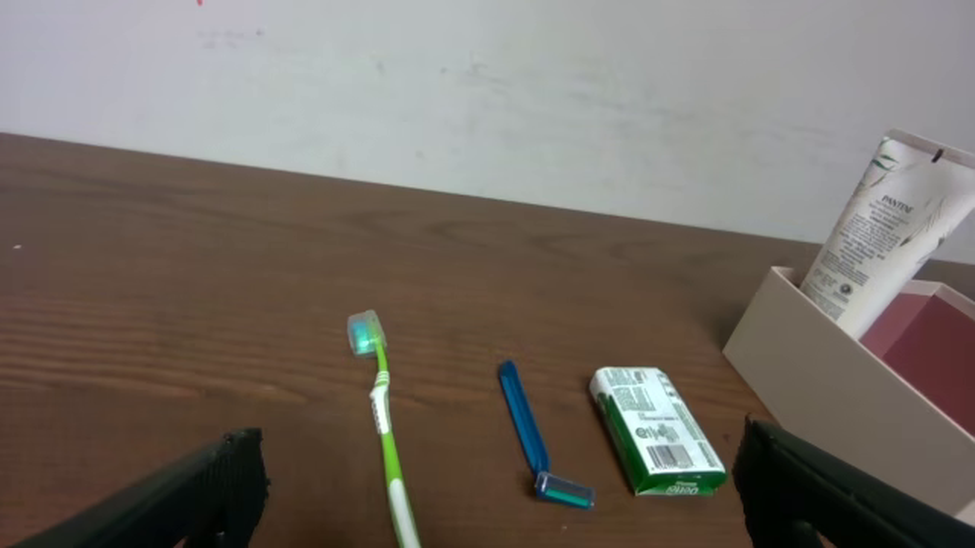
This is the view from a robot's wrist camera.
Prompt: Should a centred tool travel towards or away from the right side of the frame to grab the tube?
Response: towards

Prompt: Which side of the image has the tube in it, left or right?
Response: right

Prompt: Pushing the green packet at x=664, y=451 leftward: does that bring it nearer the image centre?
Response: yes

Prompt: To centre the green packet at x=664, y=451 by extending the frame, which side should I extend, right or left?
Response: right

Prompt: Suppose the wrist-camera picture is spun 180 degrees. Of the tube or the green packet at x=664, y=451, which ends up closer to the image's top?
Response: the green packet

